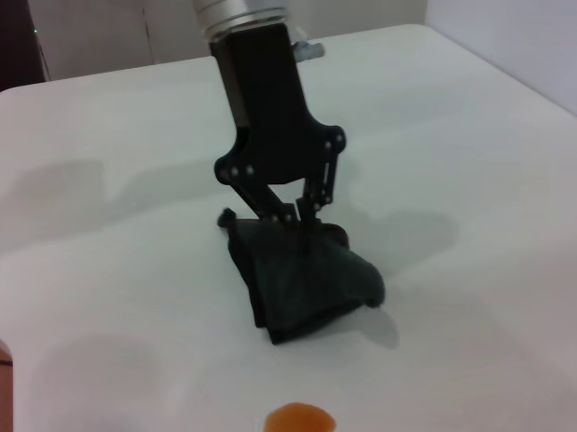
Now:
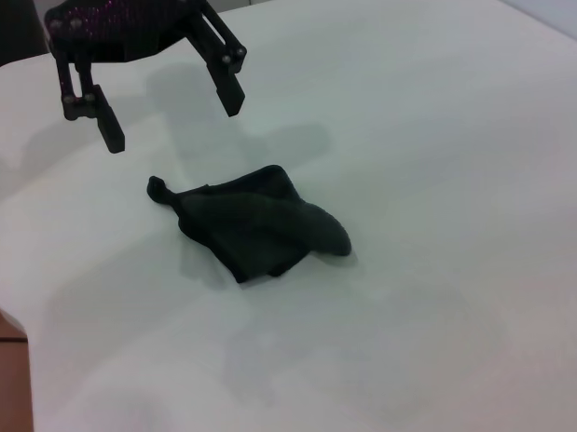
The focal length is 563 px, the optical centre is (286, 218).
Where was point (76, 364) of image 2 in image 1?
[58, 388]
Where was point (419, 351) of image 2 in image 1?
[393, 393]
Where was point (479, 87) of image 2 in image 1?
[462, 142]
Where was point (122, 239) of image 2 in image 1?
[111, 267]
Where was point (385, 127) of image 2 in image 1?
[371, 174]
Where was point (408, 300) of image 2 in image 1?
[385, 342]
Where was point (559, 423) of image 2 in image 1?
out of view
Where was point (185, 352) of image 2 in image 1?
[166, 382]
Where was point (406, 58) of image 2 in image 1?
[395, 110]
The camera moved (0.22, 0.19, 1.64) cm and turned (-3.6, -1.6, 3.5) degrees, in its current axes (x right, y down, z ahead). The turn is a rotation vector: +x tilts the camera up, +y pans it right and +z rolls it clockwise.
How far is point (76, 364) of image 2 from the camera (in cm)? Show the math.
Match in image 1: (58, 388)
Lens distortion: small
Corrected for the turn = (58, 388) rotated by (3.6, 1.6, -3.5) degrees = (89, 361)
Parallax in x = 89 − 76 = 13 px
Pixels from centre = 89 − 286 = -197 px
Depth = (focal length × move right − pixels from centre × move ahead) ÷ parallax = (563 × 0.22 − (-197) × 1.64) ÷ 13 = (123.86 − (-323.08)) ÷ 13 = 446.94 ÷ 13 = 34.4 cm
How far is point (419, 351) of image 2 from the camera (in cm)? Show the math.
Match in image 1: (393, 393)
Lens distortion: small
Corrected for the turn = (393, 393) rotated by (3.6, 1.6, -3.5) degrees = (417, 349)
Parallax in x = 417 − 419 = -2 px, too small to triangulate
Depth ≈ 33.3 cm
